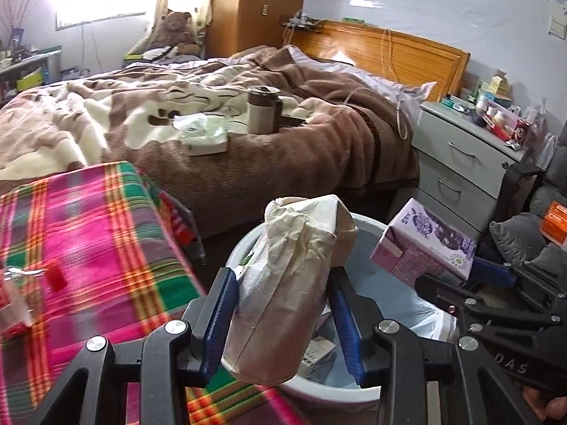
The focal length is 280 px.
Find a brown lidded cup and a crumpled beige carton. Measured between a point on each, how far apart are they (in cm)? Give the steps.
Brown lidded cup: at (262, 111), depth ≈ 67.8 cm
Crumpled beige carton: at (287, 279), depth ≈ 9.5 cm
Offset in the image plane ≈ 26.9 cm
Depth offset = 67.8 - 9.5 = 58.3 cm
Distance = sqrt(offset in the image plane^2 + depth offset^2) = sqrt(26.9^2 + 58.3^2) = 64.2 cm
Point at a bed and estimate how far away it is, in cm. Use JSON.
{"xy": [302, 157], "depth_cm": 67.0}
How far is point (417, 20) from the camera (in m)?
1.104
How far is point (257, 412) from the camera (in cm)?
15.5
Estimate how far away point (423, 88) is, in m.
0.952
